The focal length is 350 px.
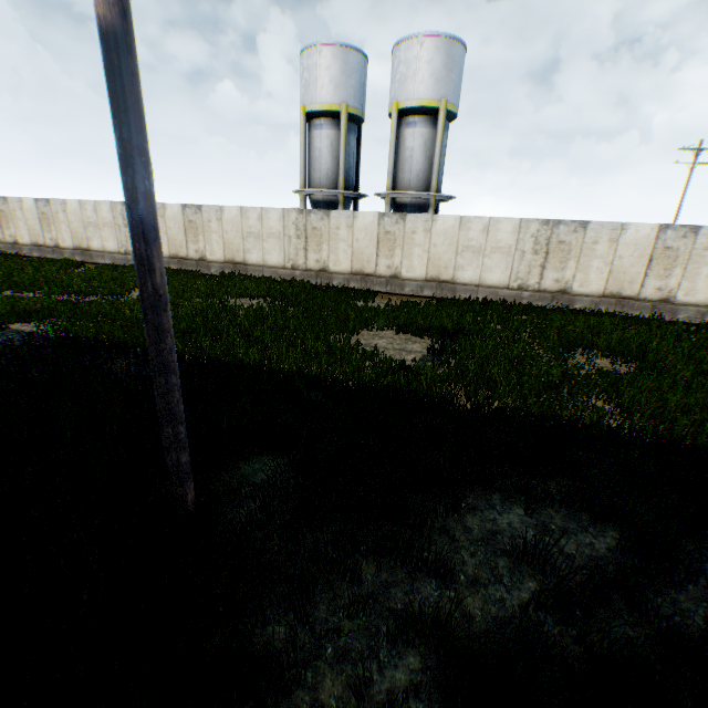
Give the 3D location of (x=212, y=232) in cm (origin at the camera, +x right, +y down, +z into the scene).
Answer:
(-765, -657, 1920)

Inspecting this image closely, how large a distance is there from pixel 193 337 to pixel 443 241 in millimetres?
11565

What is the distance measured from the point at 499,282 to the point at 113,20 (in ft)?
51.8

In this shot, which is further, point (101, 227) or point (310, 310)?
point (101, 227)

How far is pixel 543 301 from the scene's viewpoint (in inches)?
610

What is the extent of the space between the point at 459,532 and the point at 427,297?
14677mm

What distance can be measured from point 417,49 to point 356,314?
1622cm

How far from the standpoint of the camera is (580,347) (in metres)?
10.8

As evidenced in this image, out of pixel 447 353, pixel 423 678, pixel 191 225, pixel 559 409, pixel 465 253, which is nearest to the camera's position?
pixel 423 678

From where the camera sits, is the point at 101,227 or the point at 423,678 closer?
the point at 423,678

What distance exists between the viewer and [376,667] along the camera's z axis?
271 centimetres

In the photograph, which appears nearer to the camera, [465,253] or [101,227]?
[465,253]

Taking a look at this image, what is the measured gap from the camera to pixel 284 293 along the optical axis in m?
14.9

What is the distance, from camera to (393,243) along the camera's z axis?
16.6 metres

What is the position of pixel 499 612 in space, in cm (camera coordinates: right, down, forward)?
(129, 230, 315)

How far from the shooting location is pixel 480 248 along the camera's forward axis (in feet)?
51.2

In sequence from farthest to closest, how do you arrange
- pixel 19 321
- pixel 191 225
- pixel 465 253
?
1. pixel 191 225
2. pixel 465 253
3. pixel 19 321

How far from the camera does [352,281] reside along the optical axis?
17734mm

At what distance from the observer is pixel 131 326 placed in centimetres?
1026

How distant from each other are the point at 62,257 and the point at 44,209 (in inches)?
115

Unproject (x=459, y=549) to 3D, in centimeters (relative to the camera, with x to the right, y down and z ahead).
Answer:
(112, 207, 375)

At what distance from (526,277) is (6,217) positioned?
31.9 m

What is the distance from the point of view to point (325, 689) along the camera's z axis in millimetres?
2562
